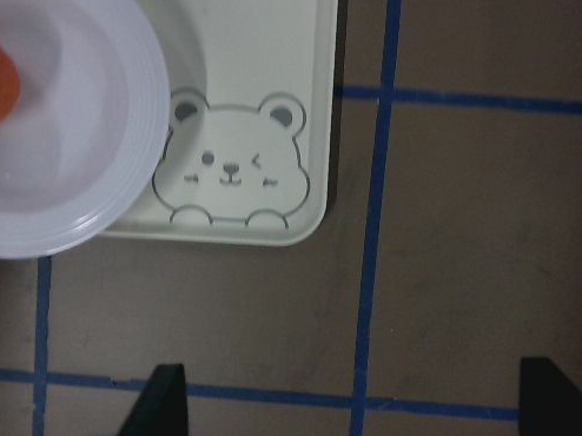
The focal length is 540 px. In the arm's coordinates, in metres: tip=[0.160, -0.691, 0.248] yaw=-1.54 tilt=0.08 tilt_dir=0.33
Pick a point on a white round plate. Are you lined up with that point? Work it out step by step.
White round plate: at (25, 187)
Spot straight below the gripper: (335, 251)
Error right in the picture ≈ -0.230 m
Error up in the picture ≈ 0.051 m
Picture right, in the arm's axes = (cos(yaw), sin(yaw)) = (cos(-1.54), sin(-1.54)) = (0.031, -1.000)
Picture up, in the arm's axes = (-sin(yaw), cos(yaw)) = (1.000, 0.031)
Move = error right × picture right + error up × picture up = -0.230 × (0.031, -1.000) + 0.051 × (1.000, 0.031) = (0.044, 0.232) m
Goal = tip + move = (0.160, -0.691) + (0.044, 0.232) = (0.204, -0.459) m
Distance to move = √(0.044² + 0.232²) = 0.236 m
Lined up (within 0.02 m)? 0.236 ≥ 0.02, so no
